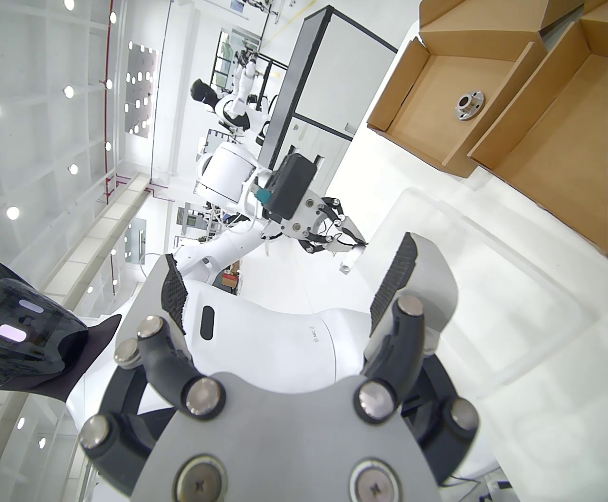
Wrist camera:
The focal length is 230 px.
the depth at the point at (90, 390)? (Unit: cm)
31.5 centimetres.
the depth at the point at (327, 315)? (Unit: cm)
55.5 centimetres.
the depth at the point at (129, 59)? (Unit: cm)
372.4 centimetres.
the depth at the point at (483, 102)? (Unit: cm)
38.0 centimetres.
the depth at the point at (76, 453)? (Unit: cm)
340.5 centimetres.
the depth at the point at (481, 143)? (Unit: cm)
32.1 centimetres.
